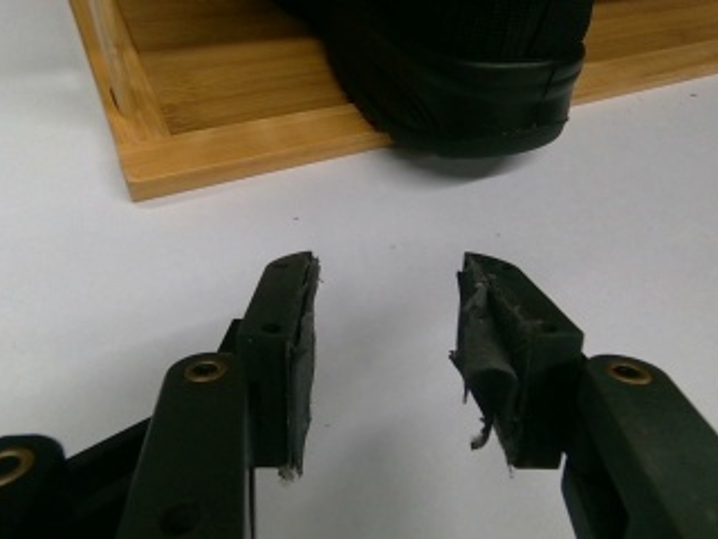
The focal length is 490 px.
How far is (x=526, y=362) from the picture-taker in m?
0.076

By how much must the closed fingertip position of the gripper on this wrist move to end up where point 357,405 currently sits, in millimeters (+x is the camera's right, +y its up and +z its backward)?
(-7, -34, -34)

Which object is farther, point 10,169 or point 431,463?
point 10,169

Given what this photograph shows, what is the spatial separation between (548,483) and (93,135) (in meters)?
0.204

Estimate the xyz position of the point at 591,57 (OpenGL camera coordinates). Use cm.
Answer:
(13.6, 12.4, -28.6)

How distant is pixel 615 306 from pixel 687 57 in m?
0.209

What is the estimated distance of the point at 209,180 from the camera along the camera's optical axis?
0.600 feet

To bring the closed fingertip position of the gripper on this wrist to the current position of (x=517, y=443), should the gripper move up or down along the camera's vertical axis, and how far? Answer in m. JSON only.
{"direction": "down", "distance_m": 0.021}

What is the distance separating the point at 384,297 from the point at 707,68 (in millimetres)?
280

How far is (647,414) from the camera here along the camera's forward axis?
6.2cm

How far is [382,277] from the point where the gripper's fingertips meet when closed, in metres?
0.062

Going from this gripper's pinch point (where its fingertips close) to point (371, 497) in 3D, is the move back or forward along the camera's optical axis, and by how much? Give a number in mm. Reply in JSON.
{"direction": "forward", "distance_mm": 20}

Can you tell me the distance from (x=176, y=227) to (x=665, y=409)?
15.4cm

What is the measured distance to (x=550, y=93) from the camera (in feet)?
0.587

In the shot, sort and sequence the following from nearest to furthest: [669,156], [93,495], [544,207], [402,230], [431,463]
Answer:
[93,495] → [431,463] → [402,230] → [544,207] → [669,156]

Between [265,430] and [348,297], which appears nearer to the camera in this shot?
[265,430]

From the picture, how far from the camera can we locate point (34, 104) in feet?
0.631

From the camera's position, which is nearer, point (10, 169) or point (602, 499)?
point (602, 499)

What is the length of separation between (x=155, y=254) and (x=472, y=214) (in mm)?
123

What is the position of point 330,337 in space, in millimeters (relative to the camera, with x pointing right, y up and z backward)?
(-9, -22, -159)

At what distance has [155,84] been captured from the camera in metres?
0.204

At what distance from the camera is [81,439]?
0.128 metres

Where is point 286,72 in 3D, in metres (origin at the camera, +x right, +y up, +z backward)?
(-0.034, 0.091, -0.225)

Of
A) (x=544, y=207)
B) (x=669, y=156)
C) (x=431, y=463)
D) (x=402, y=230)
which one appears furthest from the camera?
(x=669, y=156)

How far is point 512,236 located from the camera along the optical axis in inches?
7.84

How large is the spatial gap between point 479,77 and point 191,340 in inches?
5.11

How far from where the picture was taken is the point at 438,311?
0.172 metres
